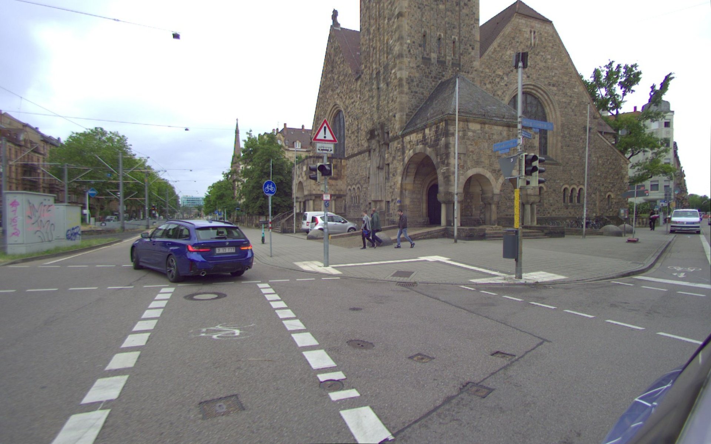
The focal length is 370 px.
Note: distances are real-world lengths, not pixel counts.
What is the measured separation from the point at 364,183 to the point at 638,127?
154ft

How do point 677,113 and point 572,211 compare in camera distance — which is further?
point 677,113

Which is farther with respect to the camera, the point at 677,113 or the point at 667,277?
the point at 677,113

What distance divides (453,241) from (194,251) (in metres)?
13.1

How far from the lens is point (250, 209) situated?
153 ft

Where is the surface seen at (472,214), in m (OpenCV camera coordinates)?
(9.21, -0.24, 27.86)

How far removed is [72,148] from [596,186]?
91.7m

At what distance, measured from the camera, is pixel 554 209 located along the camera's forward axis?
110 ft

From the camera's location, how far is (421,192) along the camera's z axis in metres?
26.1

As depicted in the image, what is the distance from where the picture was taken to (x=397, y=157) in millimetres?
25835

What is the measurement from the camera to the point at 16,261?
36.4 feet

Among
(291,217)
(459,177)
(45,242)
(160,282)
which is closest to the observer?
(160,282)

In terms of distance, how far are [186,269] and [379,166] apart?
68.9ft

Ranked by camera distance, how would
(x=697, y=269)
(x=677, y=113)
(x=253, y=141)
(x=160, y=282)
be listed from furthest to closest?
(x=677, y=113)
(x=253, y=141)
(x=697, y=269)
(x=160, y=282)

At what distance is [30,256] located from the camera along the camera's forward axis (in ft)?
39.7

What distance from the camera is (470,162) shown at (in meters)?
21.1

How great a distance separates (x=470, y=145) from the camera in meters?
21.1

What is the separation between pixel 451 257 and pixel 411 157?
12.4 m

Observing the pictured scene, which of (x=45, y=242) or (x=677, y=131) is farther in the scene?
(x=677, y=131)

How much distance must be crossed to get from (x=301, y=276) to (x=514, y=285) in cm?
538

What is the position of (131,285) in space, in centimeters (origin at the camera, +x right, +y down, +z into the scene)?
(-492, 145, 825)

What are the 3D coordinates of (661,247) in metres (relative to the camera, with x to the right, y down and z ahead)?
(13.68, 1.27, 16.17)

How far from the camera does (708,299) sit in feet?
22.9
